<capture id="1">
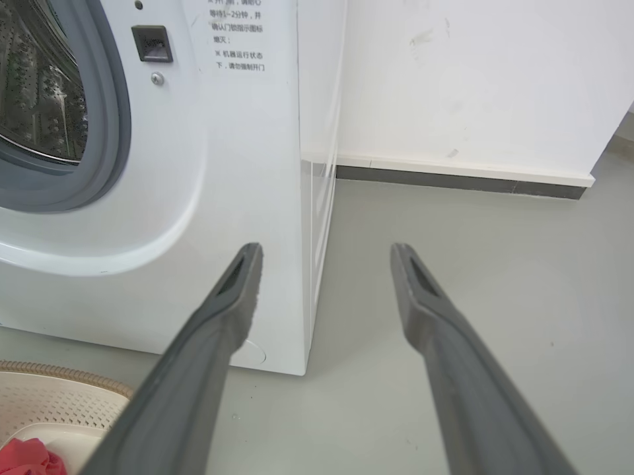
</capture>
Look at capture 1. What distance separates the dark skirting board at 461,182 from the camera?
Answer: 88.1 cm.
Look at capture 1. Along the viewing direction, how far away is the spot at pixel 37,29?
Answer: 56.5 cm.
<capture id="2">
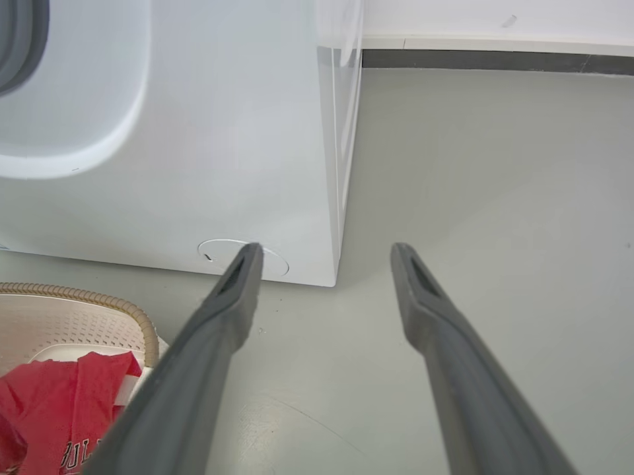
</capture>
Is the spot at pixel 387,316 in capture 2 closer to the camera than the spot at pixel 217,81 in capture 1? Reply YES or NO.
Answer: NO.
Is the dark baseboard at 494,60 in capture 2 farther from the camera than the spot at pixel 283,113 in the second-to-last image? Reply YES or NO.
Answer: YES.
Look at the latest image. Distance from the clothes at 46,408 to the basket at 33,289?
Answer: 12.4 cm.
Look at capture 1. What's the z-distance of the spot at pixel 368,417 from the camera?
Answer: 48.6 cm.
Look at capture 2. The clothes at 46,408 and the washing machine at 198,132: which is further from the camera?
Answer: The clothes.
